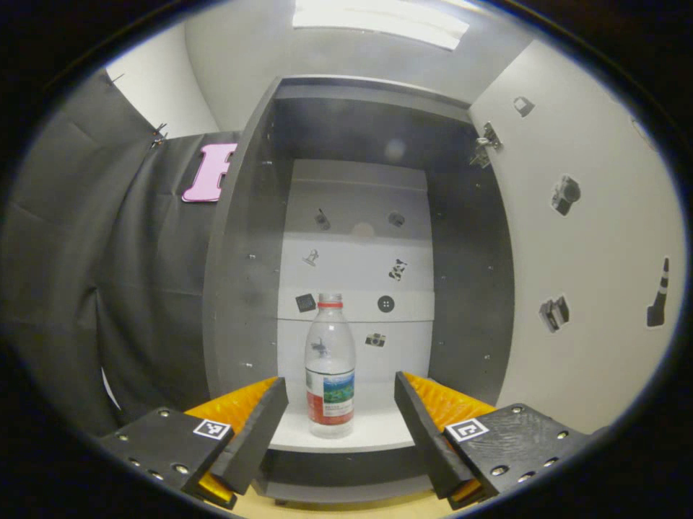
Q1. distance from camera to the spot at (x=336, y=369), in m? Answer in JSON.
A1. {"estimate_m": 0.24}

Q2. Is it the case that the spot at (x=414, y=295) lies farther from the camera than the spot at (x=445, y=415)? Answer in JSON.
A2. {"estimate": true}

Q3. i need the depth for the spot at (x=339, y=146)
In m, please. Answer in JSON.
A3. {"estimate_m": 0.52}

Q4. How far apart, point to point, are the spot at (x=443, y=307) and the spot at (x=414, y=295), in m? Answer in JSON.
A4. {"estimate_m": 0.08}

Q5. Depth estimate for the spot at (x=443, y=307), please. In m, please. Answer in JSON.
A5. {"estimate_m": 0.46}

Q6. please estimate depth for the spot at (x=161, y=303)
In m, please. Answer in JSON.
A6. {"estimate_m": 0.55}

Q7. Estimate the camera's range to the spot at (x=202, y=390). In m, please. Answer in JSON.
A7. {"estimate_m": 0.53}

